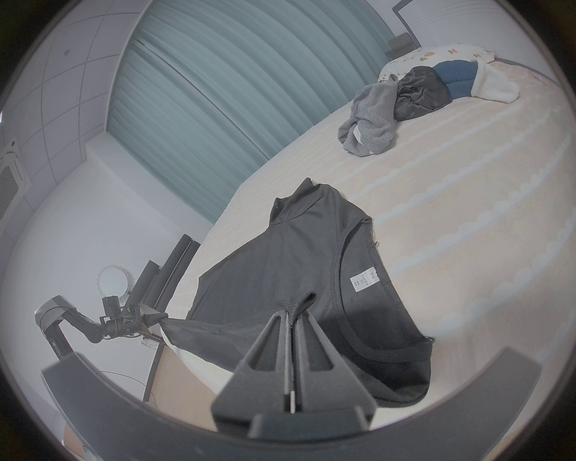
The estimated depth of point (216,200) from the camera is 2.22m.
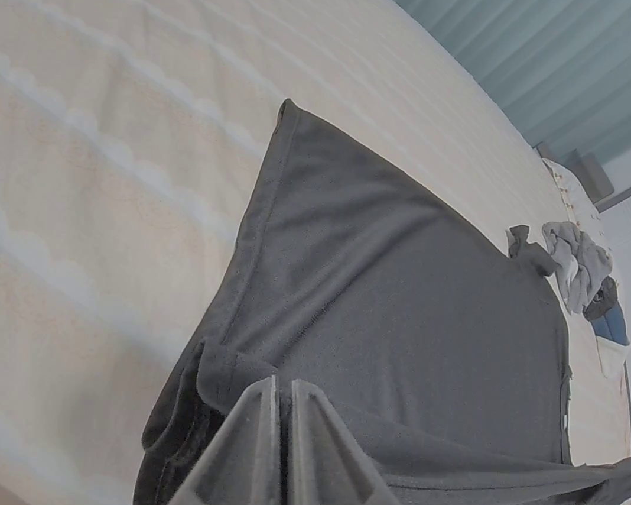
The estimated depth of point (390,311) from the camera is 0.23m.
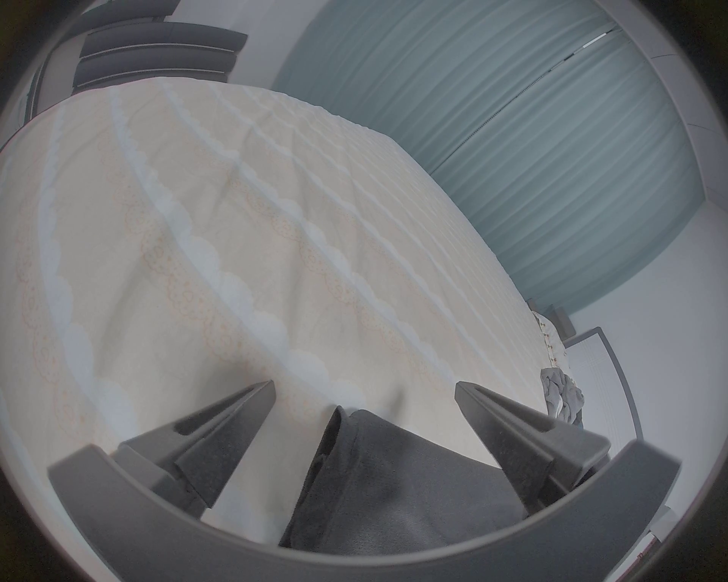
The estimated depth of point (449,313) from the camera is 0.23m.
